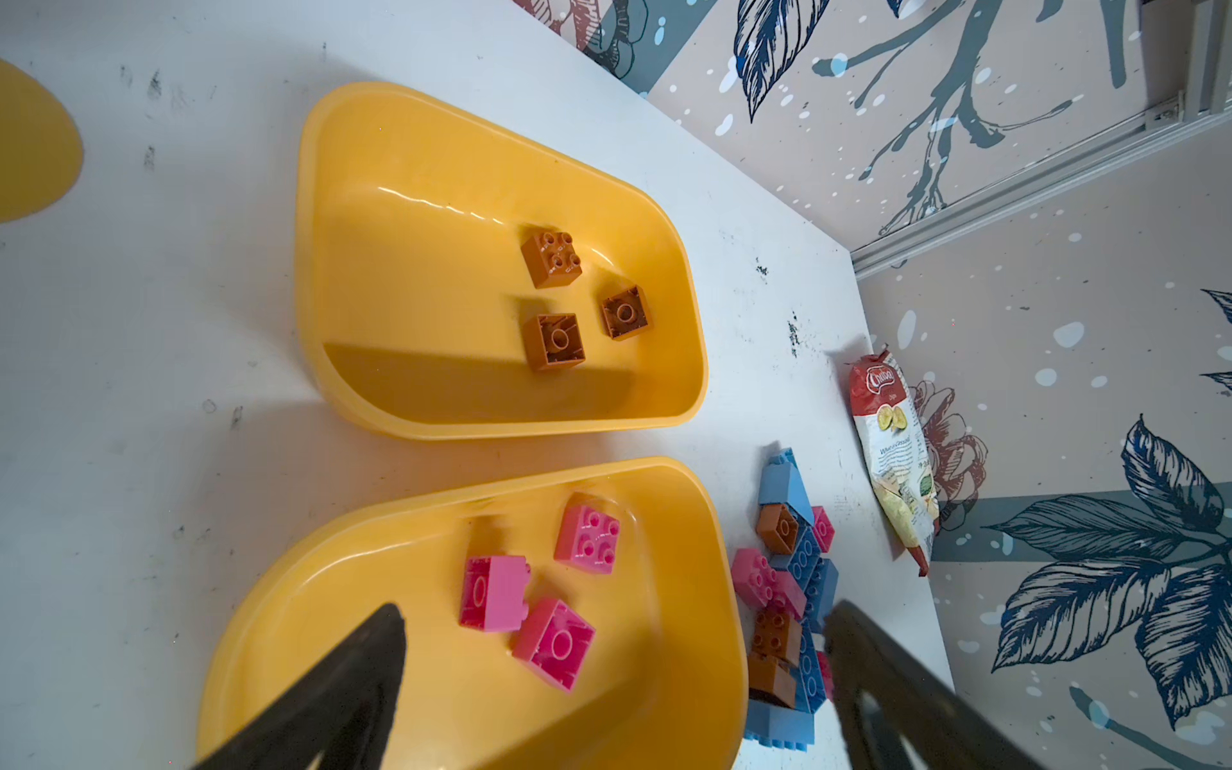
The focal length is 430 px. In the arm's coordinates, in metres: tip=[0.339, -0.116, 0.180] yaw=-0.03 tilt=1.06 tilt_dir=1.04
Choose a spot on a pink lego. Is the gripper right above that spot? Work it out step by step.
Pink lego: pixel (498, 575)
Going straight down, the gripper lands at: (396, 595)
Error right in the image: about 0.037 m
Error up in the image: about 0.008 m
Image right, in the arm's axes = (cos(yaw), sin(yaw)) = (cos(-0.03), sin(-0.03)) = (1.000, -0.030)
Image up, in the arm's axes = (-sin(yaw), cos(yaw)) = (0.030, 1.000)
Move = error right * image right + error up * image up = 0.037 * (1.000, -0.030) + 0.008 * (0.030, 1.000) = (0.037, 0.007) m
Goal = tip + move = (0.339, -0.116) + (0.037, 0.007) = (0.376, -0.109) m
Length of the move = sqrt(0.037^2 + 0.007^2) = 0.038 m
Lined up (within 0.02 m)? 0.038 >= 0.02, so no
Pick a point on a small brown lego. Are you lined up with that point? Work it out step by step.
Small brown lego: pixel (549, 332)
Going straight down, the gripper lands at: (396, 595)
Error right in the image: about 0.061 m
Error up in the image: about 0.145 m
Image right, in the arm's axes = (cos(yaw), sin(yaw)) = (cos(-0.03), sin(-0.03)) = (1.000, -0.030)
Image up, in the arm's axes = (-sin(yaw), cos(yaw)) = (0.030, 1.000)
Move = error right * image right + error up * image up = 0.061 * (1.000, -0.030) + 0.145 * (0.030, 1.000) = (0.065, 0.143) m
Goal = tip + move = (0.339, -0.116) + (0.065, 0.143) = (0.404, 0.027) m
Length of the move = sqrt(0.065^2 + 0.143^2) = 0.157 m
Lined up (within 0.02 m)? 0.157 >= 0.02, so no
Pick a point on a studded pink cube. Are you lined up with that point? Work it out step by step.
Studded pink cube: pixel (588, 538)
Going straight down, the gripper lands at: (396, 595)
Error right in the image: about 0.097 m
Error up in the image: about 0.027 m
Image right, in the arm's axes = (cos(yaw), sin(yaw)) = (cos(-0.03), sin(-0.03)) = (1.000, -0.030)
Image up, in the arm's axes = (-sin(yaw), cos(yaw)) = (0.030, 1.000)
Move = error right * image right + error up * image up = 0.097 * (1.000, -0.030) + 0.027 * (0.030, 1.000) = (0.098, 0.024) m
Goal = tip + move = (0.339, -0.116) + (0.098, 0.024) = (0.437, -0.092) m
Length of the move = sqrt(0.098^2 + 0.024^2) = 0.101 m
Lined up (within 0.02 m)? 0.101 >= 0.02, so no
